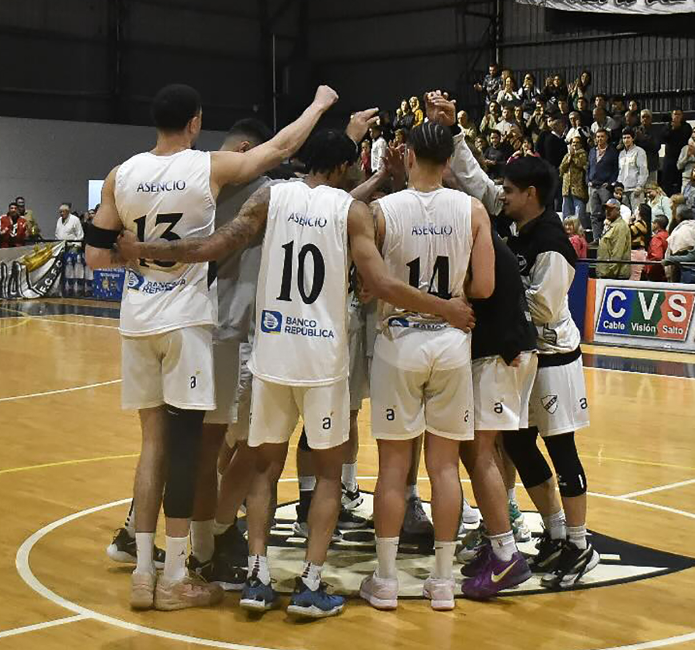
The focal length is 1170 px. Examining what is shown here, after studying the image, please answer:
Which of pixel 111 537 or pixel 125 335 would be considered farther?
pixel 111 537

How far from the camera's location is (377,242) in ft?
18.2

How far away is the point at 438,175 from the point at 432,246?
34 cm

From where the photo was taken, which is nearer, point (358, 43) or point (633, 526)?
point (633, 526)

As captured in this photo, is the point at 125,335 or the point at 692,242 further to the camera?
the point at 692,242

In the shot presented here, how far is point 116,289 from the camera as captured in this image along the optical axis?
2333 centimetres

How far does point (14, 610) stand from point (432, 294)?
242 cm

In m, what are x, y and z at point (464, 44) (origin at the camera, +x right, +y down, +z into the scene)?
(2.88, -6.93, 28.92)

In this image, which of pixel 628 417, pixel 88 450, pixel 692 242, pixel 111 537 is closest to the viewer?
pixel 111 537

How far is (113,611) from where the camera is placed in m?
5.38

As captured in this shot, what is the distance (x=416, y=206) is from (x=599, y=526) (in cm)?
262

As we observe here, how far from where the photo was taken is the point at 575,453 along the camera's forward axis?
244 inches

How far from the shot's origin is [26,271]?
2389 centimetres

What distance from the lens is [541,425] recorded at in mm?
6102

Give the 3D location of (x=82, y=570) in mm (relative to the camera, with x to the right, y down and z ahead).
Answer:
(-1371, 1268, 6043)

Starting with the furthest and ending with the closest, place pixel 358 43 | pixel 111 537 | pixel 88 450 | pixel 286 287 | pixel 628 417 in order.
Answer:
pixel 358 43
pixel 628 417
pixel 88 450
pixel 111 537
pixel 286 287

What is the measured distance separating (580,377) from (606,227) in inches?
466

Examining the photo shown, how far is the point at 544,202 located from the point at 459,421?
4.17 ft

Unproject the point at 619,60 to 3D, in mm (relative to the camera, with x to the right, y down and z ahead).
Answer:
(5825, -5666, 25031)

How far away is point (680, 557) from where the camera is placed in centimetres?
638

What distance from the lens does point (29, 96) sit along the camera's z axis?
1142 inches

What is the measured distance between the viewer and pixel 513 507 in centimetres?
667

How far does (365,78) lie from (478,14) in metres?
4.00
